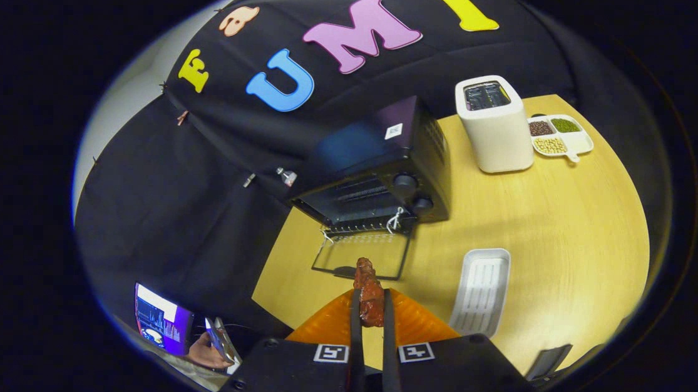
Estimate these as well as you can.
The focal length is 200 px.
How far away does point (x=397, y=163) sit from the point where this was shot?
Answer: Roughly 27.8 cm from the viewpoint.
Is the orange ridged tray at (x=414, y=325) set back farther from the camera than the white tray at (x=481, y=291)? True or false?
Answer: False.
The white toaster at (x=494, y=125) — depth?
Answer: The depth is 25.8 cm.
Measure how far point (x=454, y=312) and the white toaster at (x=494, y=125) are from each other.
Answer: 35.0 cm or so.
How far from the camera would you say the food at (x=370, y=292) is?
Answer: Roughly 11.8 cm from the viewpoint.
